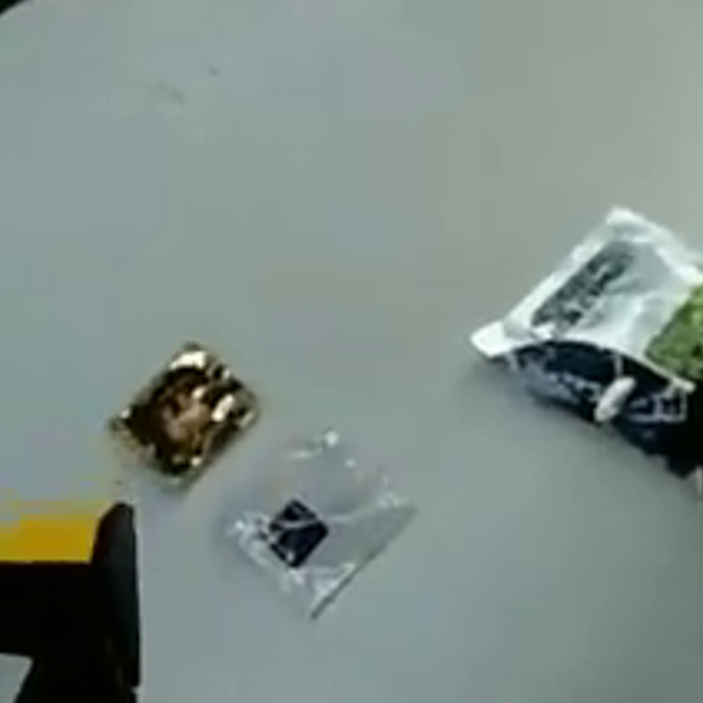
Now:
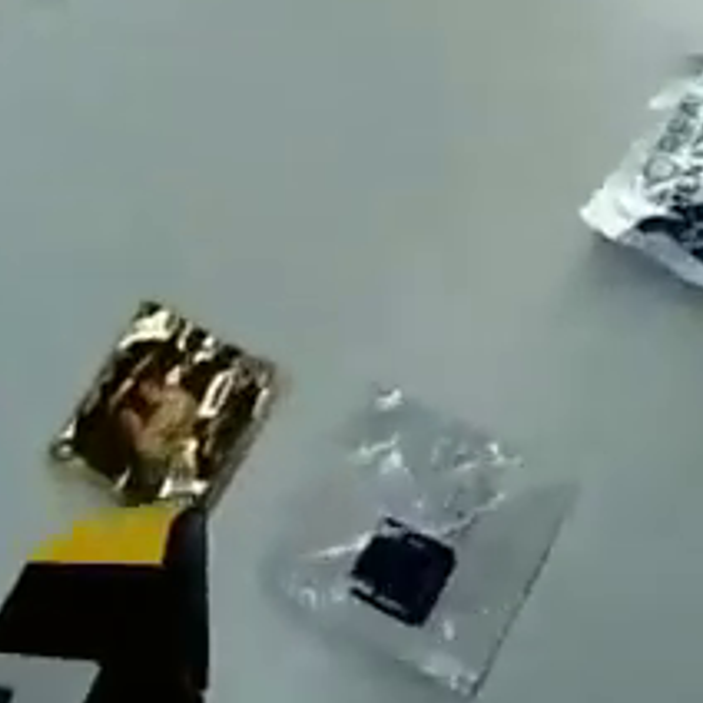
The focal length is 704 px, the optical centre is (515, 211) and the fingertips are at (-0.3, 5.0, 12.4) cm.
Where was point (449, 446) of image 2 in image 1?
[352, 463]
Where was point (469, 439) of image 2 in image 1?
[365, 462]
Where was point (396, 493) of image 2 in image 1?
[311, 484]
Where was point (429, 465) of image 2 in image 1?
[336, 470]
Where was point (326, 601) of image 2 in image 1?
[247, 544]
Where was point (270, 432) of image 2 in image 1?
[247, 438]
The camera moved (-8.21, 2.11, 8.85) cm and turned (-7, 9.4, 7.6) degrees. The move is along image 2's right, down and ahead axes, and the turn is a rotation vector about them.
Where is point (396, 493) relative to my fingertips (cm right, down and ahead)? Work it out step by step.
Same point in image 1: (311, 484)
Lens distortion: too large to triangulate
Estimated depth ≈ 17.0 cm
Right of the camera ≈ -3.1 cm
Down from the camera ≈ 7.3 cm
From the fingertips = (right, down, depth) - fingertips = (-3.1, 7.3, 17.0) - (-0.3, 5.0, 12.4) = (-2.8, 2.3, 4.6) cm
Between the fingers? no
